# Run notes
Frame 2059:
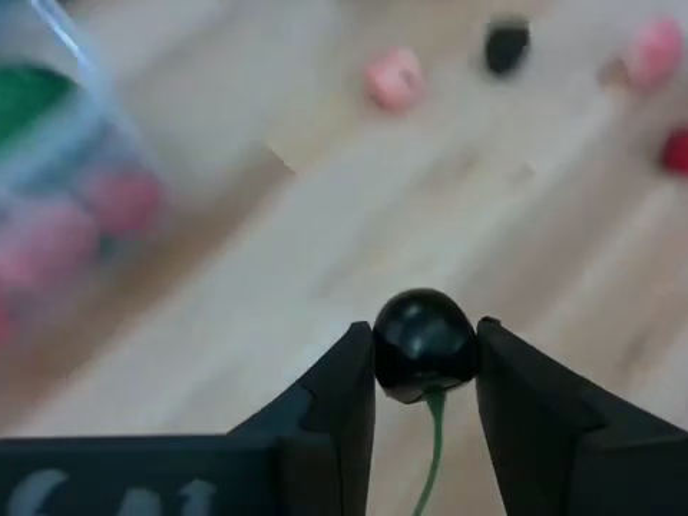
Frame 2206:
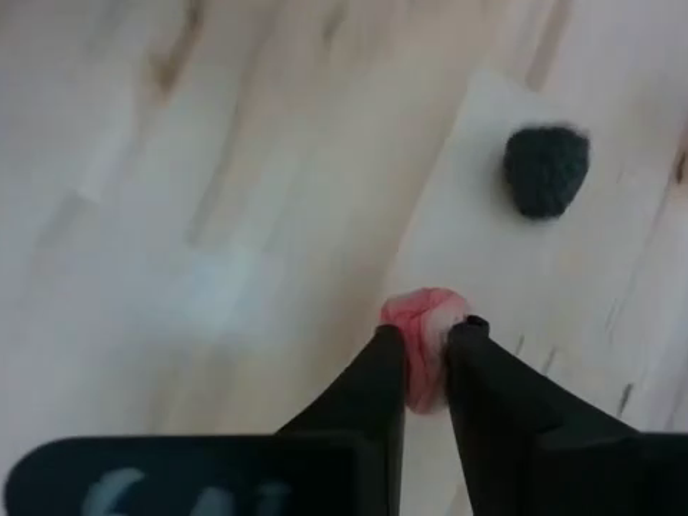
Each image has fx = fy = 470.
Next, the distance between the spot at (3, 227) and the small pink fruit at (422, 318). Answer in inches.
4.6
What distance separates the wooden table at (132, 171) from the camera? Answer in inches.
5.4
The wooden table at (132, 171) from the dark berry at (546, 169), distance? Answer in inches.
4.6
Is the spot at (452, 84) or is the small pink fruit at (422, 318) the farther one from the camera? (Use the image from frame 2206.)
spot at (452, 84)
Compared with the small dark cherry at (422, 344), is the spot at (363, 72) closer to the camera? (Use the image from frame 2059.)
No.
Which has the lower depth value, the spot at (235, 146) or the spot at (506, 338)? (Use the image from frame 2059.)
spot at (506, 338)
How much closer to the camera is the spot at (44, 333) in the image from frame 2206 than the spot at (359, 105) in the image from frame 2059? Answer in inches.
5.0
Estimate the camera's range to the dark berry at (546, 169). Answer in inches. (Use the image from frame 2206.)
5.0
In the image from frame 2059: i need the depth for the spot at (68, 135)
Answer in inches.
6.4
